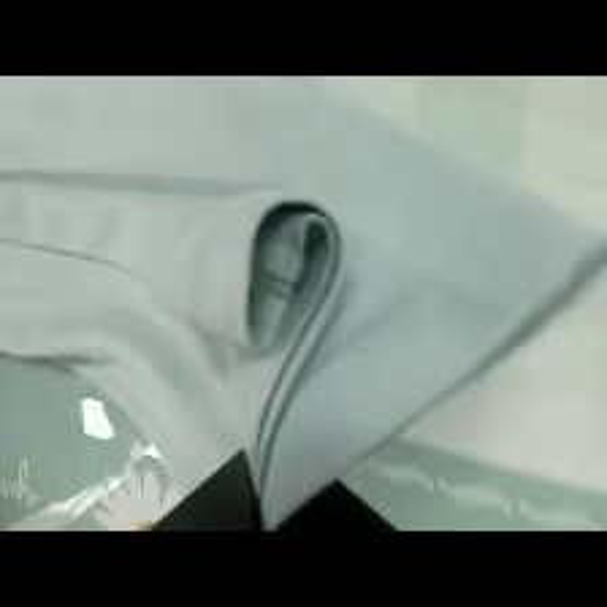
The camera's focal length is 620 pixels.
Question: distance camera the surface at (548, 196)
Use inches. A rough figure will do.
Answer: The camera is 9 in from the surface at (548, 196).

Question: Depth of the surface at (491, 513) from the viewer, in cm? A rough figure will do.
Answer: About 28 cm from the camera.

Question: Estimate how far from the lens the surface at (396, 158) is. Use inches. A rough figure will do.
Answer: It's 10 in away.

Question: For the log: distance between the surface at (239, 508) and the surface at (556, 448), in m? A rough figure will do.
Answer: Around 0.17 m.

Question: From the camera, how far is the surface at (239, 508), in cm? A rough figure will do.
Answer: The depth is 14 cm.

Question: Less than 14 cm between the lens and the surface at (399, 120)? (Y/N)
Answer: N

